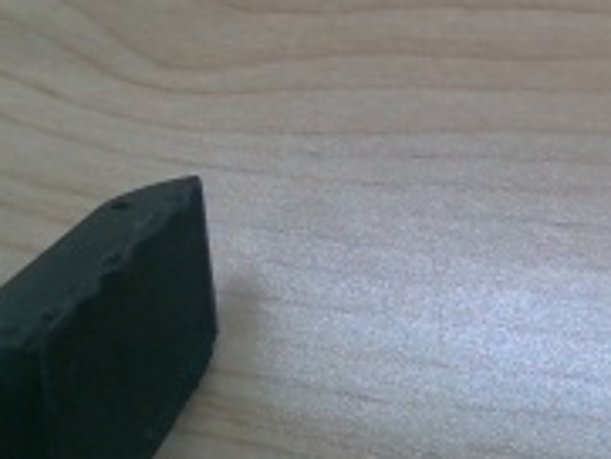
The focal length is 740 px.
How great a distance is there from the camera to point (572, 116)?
0.110 metres

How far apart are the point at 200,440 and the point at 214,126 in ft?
0.157

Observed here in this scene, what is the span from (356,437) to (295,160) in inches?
1.68

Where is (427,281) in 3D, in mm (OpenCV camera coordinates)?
(18, 7, 104)

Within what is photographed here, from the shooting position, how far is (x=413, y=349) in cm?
10.1

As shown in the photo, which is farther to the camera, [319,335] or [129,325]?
[319,335]

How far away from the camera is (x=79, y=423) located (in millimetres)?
69

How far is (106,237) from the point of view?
0.078 m

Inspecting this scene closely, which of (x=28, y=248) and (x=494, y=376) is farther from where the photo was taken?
(x=28, y=248)

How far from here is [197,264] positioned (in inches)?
3.49

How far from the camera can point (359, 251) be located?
10.8 centimetres

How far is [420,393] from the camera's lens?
0.098 meters

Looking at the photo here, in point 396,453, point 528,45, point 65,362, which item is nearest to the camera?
point 65,362

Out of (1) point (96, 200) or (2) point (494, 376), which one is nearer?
(2) point (494, 376)

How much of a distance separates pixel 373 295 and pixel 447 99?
0.034m

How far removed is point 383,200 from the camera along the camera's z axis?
4.36 inches

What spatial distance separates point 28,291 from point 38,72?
0.073 meters

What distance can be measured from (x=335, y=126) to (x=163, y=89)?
3.0cm

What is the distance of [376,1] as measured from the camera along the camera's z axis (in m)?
0.126

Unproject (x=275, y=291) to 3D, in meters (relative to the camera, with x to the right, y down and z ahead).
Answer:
(-0.004, 0.009, 0.108)

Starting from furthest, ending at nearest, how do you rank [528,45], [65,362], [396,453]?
1. [528,45]
2. [396,453]
3. [65,362]

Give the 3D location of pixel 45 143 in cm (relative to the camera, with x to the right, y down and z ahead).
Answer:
(-4.0, -1.4, 12.6)

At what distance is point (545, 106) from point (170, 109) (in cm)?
6.1
